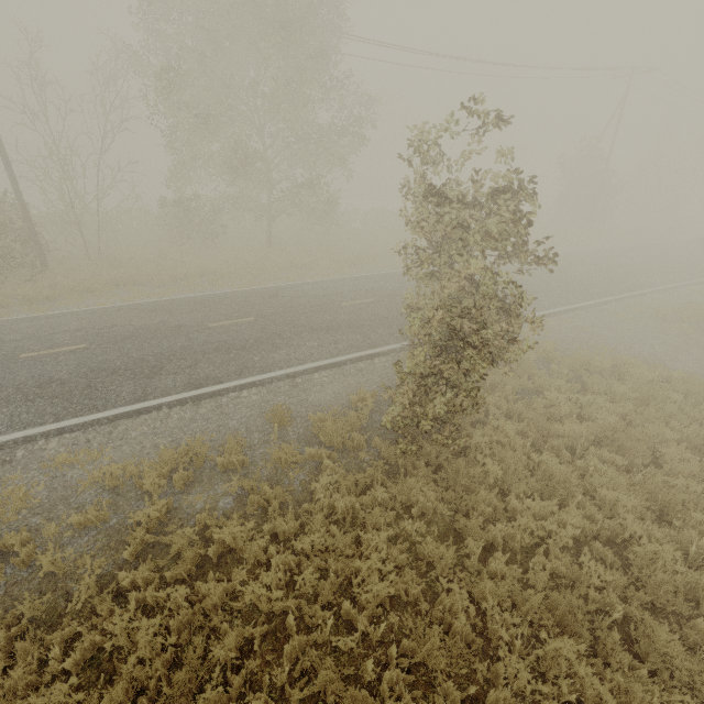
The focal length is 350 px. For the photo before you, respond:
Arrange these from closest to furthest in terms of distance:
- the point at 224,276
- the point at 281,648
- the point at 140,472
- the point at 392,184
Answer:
the point at 281,648 → the point at 140,472 → the point at 224,276 → the point at 392,184

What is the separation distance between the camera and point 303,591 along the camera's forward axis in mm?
5176

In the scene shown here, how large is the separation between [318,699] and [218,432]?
16.4 feet

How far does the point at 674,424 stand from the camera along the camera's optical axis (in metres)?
8.52

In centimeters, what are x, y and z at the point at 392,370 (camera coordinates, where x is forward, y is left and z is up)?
(1036, -118, -53)

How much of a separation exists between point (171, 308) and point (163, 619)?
1084 cm

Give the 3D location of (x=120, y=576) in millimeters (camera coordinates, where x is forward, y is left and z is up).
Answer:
(5039, 3315, -3220)

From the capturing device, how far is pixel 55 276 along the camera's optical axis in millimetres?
15773

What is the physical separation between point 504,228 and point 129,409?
8.76 metres

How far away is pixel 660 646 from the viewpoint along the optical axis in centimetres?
436

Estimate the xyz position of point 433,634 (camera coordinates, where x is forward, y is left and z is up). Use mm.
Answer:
(4297, -1000, -3444)

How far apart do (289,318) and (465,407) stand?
26.3 ft

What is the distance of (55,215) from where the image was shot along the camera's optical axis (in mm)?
17531

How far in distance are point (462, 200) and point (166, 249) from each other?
61.4 ft

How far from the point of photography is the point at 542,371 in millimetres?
9969

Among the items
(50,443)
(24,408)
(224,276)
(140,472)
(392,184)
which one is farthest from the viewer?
(392,184)

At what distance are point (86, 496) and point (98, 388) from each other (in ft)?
10.8

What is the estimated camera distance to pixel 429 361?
6.05 m

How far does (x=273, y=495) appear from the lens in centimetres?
610

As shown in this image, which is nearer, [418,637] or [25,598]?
[418,637]

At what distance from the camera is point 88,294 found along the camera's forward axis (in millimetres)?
14781

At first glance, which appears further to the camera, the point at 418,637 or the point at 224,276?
the point at 224,276

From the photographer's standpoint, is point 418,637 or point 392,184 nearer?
point 418,637
